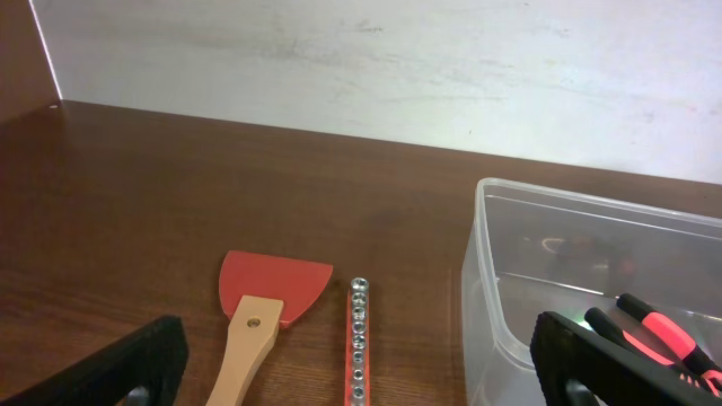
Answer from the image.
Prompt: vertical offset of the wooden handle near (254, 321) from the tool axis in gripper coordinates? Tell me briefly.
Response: Go 12.9 cm down.

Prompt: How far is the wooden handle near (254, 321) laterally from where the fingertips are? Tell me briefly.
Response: That's 8.0 cm left.

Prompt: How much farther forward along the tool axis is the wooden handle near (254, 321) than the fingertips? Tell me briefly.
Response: About 13.7 cm.

